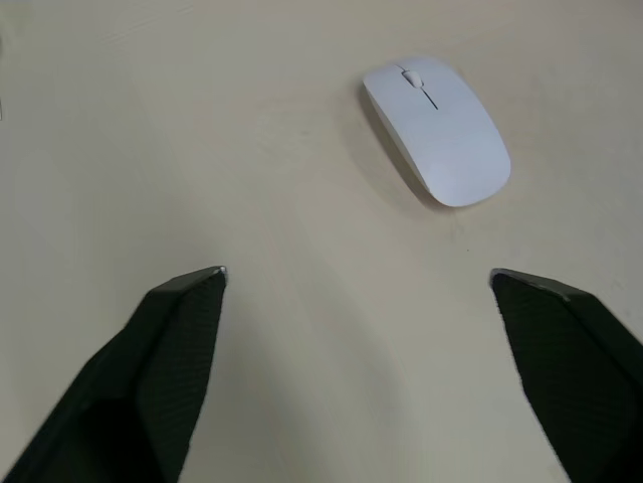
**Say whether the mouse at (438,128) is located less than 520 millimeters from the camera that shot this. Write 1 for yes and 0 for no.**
1

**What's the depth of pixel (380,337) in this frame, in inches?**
Around 7.1 inches.

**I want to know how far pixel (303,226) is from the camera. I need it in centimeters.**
Around 21.8 centimeters.

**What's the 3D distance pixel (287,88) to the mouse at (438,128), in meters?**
Approximately 0.107 meters.

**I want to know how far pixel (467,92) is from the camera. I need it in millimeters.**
I'd estimate 226 millimeters.

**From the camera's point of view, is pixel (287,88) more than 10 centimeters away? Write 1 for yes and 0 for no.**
1

